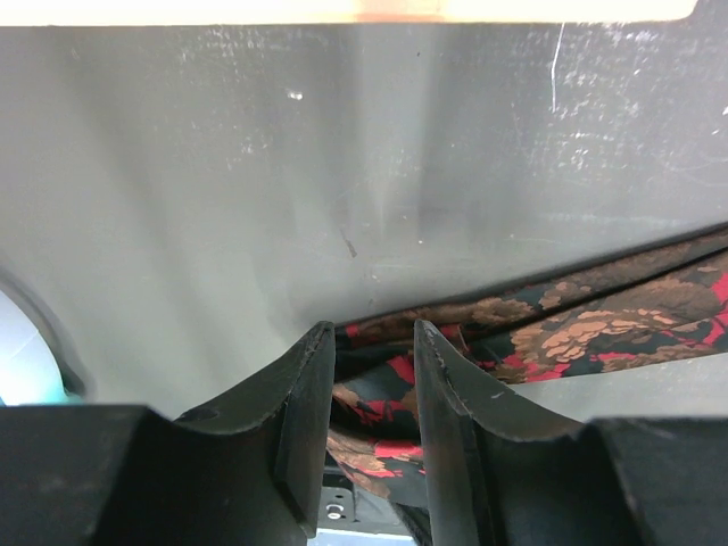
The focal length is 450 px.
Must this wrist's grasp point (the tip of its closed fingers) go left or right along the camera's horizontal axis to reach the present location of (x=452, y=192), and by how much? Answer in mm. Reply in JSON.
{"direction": "right", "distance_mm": 28}

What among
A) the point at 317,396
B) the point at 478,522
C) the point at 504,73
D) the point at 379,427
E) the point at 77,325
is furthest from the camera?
the point at 77,325

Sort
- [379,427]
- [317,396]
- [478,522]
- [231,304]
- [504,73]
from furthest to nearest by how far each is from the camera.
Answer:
[231,304] → [379,427] → [504,73] → [317,396] → [478,522]

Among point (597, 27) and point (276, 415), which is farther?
point (597, 27)

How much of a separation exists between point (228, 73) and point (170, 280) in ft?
0.334

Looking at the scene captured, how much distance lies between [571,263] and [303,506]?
0.449 feet

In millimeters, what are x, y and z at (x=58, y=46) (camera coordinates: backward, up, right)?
(-133, 69, -94)

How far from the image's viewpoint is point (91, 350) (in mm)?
242

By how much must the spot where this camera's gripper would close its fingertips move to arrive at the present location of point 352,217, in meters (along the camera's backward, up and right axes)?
(-0.018, 0.040, -0.008)

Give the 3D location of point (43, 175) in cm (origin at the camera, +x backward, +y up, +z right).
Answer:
(-16.5, 3.7, -12.3)

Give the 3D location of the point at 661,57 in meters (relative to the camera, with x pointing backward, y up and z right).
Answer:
(-0.122, 0.060, 0.081)

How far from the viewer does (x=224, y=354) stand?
234 mm

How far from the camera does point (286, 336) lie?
0.718ft

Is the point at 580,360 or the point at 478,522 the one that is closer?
the point at 478,522

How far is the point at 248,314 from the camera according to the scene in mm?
210

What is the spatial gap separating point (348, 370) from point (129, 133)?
5.16 inches

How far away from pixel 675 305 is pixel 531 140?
0.093 meters

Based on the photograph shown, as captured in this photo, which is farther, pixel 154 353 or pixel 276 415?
pixel 154 353

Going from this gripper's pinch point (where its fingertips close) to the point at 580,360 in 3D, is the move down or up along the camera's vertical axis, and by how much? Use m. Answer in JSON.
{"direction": "down", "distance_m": 0.020}

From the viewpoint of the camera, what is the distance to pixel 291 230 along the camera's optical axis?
17.4 cm

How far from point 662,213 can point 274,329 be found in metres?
0.169

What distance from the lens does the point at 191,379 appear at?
25.3 centimetres

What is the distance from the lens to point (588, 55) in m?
0.123

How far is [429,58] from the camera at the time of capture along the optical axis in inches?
5.00

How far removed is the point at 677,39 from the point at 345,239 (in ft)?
0.391

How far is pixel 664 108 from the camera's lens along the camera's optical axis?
131 mm

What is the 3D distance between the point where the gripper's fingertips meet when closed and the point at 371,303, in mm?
49
